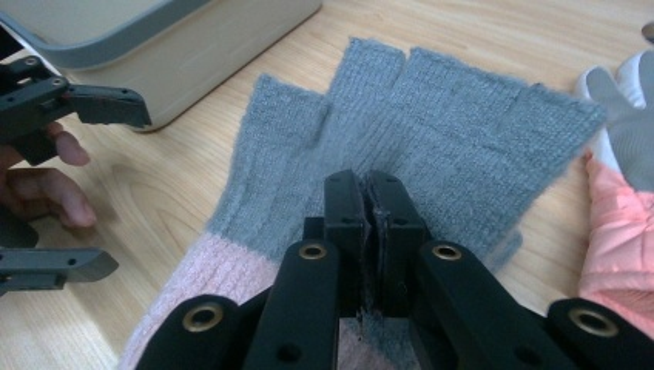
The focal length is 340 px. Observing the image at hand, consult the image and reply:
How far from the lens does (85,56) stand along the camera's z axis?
8.40 inches

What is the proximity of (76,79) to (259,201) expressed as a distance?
0.578 ft

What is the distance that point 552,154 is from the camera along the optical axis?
10.2cm

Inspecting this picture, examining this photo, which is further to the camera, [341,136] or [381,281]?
[341,136]

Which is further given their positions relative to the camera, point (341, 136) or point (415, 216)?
point (341, 136)

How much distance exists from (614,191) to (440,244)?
0.17 meters

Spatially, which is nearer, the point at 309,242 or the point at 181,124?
the point at 309,242

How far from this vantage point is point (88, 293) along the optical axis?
0.21 m

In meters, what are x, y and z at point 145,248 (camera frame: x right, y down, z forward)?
(-0.123, 0.044, 0.227)

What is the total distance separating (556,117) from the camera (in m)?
0.11

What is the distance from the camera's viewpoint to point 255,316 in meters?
0.06

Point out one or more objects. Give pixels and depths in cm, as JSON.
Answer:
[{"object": "grey-rimmed rectangular tray", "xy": [155, 47], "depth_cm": 24.0}]

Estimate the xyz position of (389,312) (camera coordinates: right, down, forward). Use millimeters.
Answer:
(15, 31, 82)

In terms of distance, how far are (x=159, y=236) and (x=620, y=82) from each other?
1.127 feet

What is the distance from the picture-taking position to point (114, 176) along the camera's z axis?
0.866 ft

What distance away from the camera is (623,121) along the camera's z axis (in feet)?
0.69

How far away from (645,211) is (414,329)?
173mm

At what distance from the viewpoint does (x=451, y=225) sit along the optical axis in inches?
4.54
